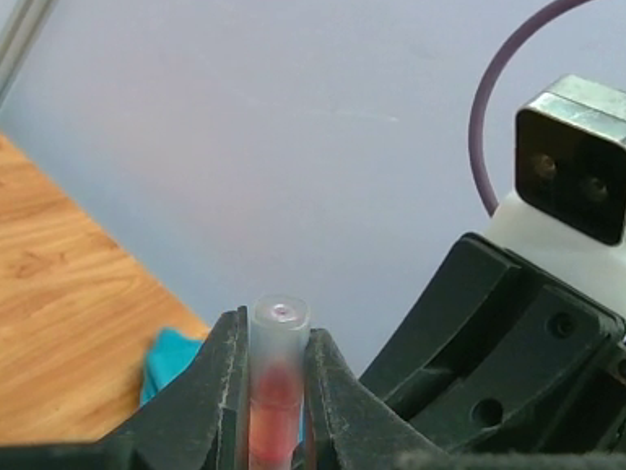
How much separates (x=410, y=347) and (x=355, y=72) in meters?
0.59

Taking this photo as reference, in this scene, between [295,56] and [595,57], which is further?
[295,56]

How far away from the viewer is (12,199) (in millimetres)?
720

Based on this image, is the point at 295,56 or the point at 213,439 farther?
the point at 295,56

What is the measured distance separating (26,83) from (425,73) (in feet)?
1.79

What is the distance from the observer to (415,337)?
201mm

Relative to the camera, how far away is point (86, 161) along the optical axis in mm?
862

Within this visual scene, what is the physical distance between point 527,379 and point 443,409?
0.082 ft

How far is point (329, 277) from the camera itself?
0.79m

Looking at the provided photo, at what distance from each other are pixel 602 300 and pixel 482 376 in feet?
0.16

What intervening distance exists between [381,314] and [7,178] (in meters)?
0.48

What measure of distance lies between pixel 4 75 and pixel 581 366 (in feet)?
2.93

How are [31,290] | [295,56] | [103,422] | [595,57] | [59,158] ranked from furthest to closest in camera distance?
1. [59,158]
2. [295,56]
3. [595,57]
4. [31,290]
5. [103,422]

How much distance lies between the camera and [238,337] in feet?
0.42

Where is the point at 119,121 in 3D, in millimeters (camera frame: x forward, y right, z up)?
(839, -258, 151)

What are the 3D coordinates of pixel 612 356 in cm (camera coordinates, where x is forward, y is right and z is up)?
(18.9, 8.8, -3.6)

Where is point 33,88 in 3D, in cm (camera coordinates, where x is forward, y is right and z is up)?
(87.1, -39.0, 20.4)

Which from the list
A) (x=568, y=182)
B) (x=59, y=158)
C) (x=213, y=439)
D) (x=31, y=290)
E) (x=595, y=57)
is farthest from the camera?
(x=59, y=158)

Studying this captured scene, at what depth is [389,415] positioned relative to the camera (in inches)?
3.59

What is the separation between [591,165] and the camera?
19.1cm

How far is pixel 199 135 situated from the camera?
31.86 inches

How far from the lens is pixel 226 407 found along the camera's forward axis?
0.304ft

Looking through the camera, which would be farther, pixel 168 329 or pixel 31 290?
pixel 168 329
